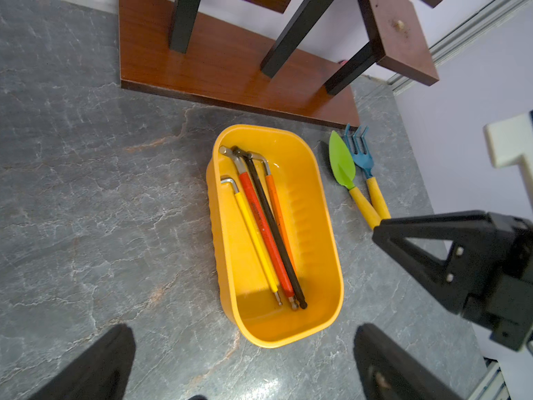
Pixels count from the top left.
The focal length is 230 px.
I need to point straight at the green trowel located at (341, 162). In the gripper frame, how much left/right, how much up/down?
You'd move 199 mm right and 49 mm down.

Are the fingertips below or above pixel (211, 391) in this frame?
The fingertips appear above pixel (211, 391) in the frame.

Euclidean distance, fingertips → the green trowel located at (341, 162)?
Estimated at 433 mm.

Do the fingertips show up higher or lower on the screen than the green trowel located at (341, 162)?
The fingertips are lower in the photo.

